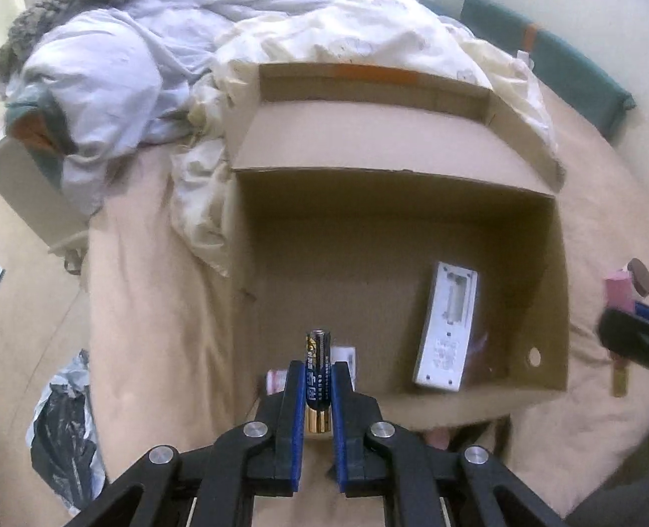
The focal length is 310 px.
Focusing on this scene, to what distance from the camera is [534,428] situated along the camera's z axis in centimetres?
24.6

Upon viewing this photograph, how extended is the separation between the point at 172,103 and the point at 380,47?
0.348 m

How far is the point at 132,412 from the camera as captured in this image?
24.1 centimetres

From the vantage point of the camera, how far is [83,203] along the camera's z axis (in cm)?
34.9

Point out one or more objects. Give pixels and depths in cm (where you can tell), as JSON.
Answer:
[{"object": "open cardboard box", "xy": [400, 228], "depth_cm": 31.1}, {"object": "white remote control", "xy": [446, 328], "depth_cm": 26.9}, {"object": "perfume bottle", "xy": [619, 291]}]

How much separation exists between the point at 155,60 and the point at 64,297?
2.797 ft

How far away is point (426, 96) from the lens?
1.067 feet

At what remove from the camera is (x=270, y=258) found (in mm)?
299

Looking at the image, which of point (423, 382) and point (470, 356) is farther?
point (470, 356)

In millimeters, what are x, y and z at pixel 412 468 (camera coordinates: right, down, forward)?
(21, 48, 58)

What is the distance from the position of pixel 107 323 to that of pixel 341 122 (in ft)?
1.099

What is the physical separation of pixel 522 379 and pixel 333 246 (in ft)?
0.814

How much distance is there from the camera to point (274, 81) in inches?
12.15

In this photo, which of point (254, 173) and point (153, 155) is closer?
point (254, 173)

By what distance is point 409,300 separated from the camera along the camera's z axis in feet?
0.976

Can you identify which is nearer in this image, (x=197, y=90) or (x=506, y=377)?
(x=506, y=377)

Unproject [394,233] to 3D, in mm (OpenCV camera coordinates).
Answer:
(72, -32, 310)

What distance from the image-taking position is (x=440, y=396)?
0.813 feet
